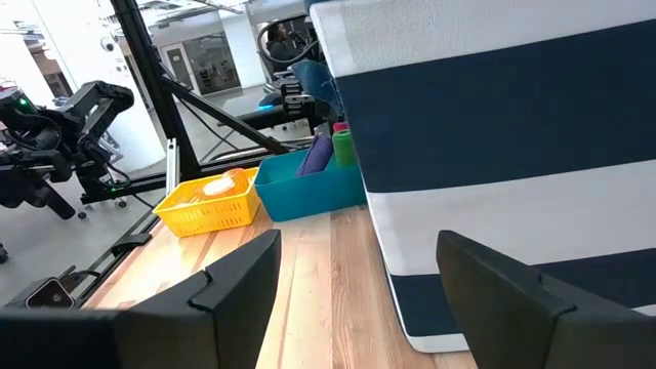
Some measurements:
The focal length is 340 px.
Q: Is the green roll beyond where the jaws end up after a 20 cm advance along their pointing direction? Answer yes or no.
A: Yes.
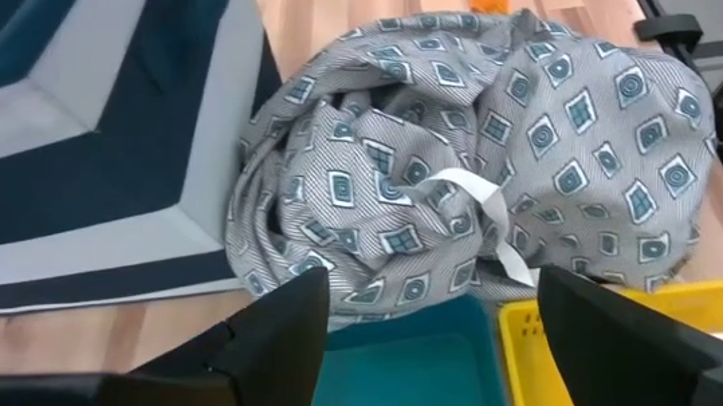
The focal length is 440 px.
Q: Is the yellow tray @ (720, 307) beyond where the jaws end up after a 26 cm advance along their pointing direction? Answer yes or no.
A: No.
